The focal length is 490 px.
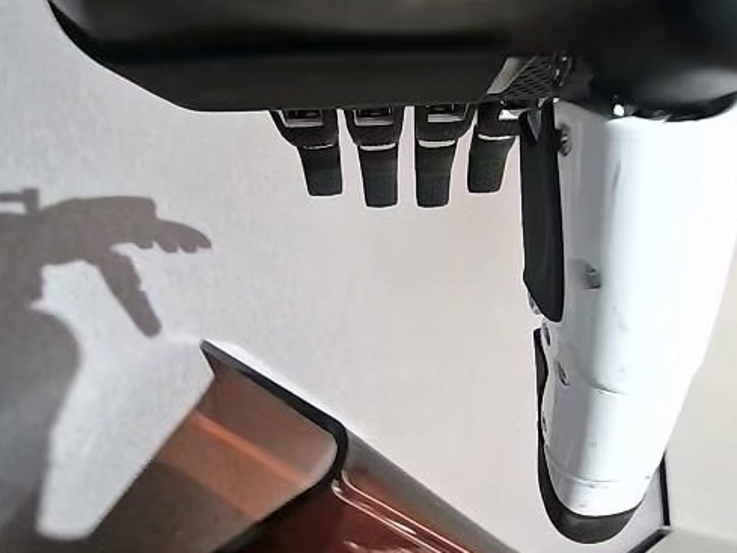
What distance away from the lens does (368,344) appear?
0.59m

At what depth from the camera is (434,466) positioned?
63.7 cm

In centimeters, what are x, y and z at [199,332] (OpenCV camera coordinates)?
(-16.0, 5.2, 48.3)

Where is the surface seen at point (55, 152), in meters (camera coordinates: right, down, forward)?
(-0.263, -0.105, 0.423)

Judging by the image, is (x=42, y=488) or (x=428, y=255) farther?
(x=428, y=255)

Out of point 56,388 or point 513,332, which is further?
point 513,332

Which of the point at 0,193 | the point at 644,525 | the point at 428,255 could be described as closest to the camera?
the point at 0,193

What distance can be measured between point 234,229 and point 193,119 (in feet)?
0.38

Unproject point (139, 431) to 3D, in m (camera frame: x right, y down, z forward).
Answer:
(-0.198, 0.134, 0.453)

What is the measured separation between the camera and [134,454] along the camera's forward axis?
1.482 ft

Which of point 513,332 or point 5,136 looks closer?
point 5,136

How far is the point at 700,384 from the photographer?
1151mm

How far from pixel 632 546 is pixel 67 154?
1268mm

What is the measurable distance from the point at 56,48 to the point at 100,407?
30.9cm

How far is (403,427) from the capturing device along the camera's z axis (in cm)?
61.1

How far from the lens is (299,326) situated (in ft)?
1.77

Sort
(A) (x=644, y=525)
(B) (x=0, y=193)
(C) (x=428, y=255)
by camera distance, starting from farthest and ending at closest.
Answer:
(A) (x=644, y=525) > (C) (x=428, y=255) > (B) (x=0, y=193)

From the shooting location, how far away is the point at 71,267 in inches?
16.82

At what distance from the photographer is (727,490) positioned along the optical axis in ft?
3.59

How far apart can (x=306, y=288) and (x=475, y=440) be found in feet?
1.09

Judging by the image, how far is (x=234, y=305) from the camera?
1.646 feet

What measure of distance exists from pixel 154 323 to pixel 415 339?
0.31 m

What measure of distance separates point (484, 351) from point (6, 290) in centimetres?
54.9
